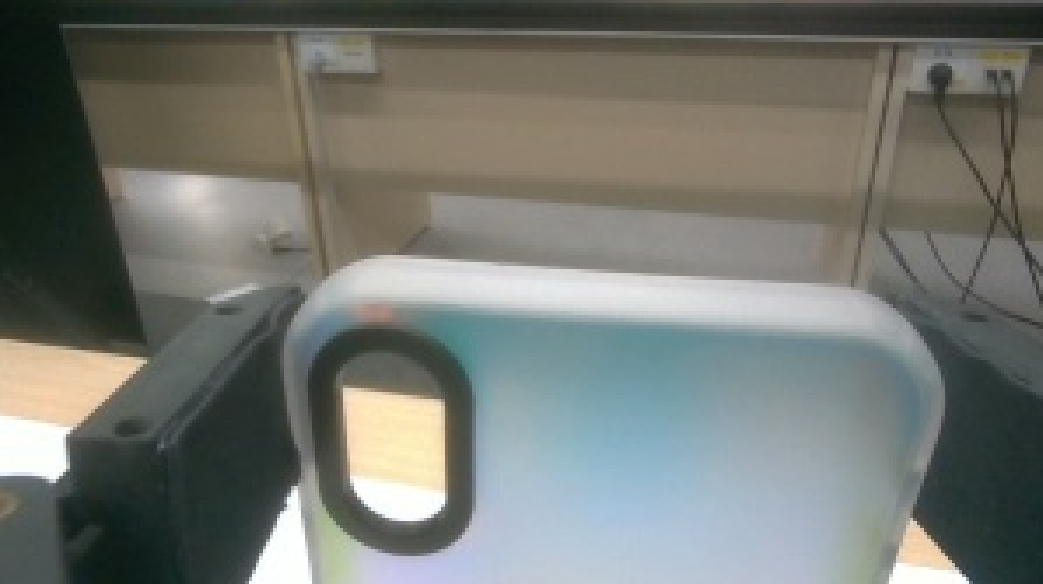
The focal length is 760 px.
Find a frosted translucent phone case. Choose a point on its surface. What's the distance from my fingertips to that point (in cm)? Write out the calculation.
Where the fingertips would meet: at (578, 321), depth ≈ 11.2 cm
Frosted translucent phone case: at (705, 414), depth ≈ 8.0 cm
Ahead = object depth - fingertip depth = 8.0 - 11.2 = -3.2 cm
Right of the fingertips ≈ 1.1 cm
Down from the fingertips ≈ 0.8 cm
Total distance = √(ahead² + right² + down²) = √((-3.2)² + 1.1² + 0.8²) = 3.5 cm
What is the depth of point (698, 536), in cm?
8.6
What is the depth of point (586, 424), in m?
0.081
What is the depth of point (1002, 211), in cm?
139.5
